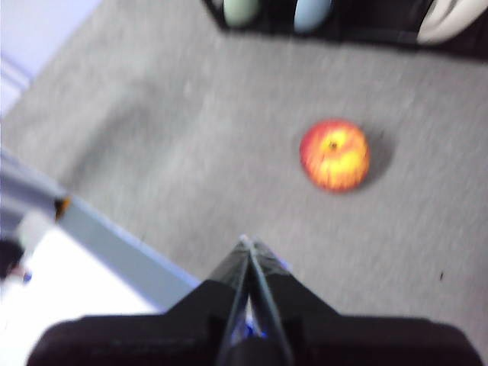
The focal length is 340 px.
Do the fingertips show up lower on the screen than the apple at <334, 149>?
Yes.
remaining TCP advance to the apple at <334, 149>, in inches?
~8.4 inches.
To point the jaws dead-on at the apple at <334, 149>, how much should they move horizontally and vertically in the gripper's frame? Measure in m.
Right by 0.084 metres and down by 0.020 metres.
